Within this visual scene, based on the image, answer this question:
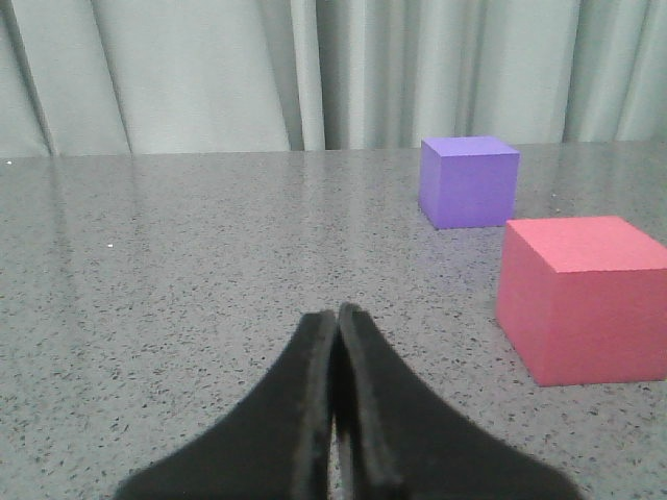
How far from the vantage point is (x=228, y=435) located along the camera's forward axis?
6.8 centimetres

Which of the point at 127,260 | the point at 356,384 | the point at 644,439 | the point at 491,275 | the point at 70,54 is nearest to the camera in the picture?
the point at 356,384

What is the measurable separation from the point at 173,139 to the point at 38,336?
0.394m

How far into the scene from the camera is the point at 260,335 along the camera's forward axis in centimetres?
27.1

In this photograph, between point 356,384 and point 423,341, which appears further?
point 423,341

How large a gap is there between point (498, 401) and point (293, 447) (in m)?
0.183

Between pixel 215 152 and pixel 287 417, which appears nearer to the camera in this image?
pixel 287 417

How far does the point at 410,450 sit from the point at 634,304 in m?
0.193

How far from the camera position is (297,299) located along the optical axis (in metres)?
0.306

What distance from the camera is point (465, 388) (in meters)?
0.232

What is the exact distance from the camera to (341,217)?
43.1 cm

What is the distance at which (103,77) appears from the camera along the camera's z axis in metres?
0.588

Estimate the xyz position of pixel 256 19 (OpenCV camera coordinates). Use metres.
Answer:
(-0.088, -0.235, 0.581)

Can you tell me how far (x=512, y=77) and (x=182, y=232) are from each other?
453mm

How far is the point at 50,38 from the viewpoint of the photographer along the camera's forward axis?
56.2cm

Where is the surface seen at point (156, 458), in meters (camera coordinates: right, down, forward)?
(-0.071, 0.092, 0.205)

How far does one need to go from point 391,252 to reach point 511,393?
15.2cm

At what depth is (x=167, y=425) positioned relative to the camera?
0.701ft

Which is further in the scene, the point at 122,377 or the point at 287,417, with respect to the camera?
the point at 122,377

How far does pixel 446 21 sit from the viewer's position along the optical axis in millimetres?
591

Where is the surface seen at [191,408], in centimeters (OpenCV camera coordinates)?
(-6.2, 7.9, 22.2)

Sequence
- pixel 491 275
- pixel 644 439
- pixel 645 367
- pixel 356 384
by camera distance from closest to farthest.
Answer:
pixel 356 384 → pixel 644 439 → pixel 645 367 → pixel 491 275

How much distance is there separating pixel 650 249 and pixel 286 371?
204 mm
